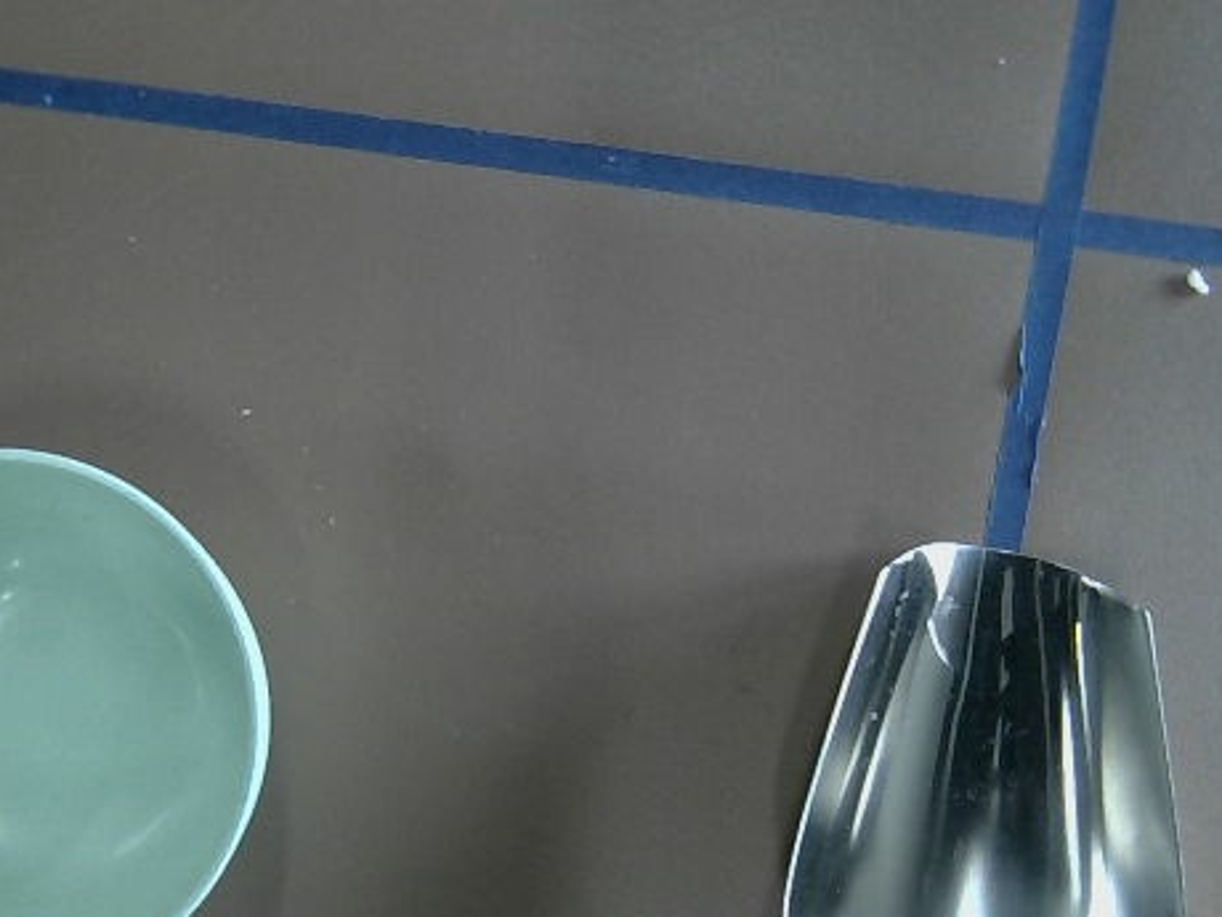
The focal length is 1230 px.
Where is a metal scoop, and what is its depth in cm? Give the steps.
Location: (986, 883)
Edge pixels: (785, 910), (1180, 910)
Span in pixels = 1180 − 785 = 395 px
True span ≈ 10.2 cm
Depth = focal length × true span / span in pixels = 1230 × 10.2 / 395 = 31.8 cm
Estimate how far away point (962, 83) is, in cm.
33.6
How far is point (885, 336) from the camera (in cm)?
33.8
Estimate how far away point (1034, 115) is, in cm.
33.4
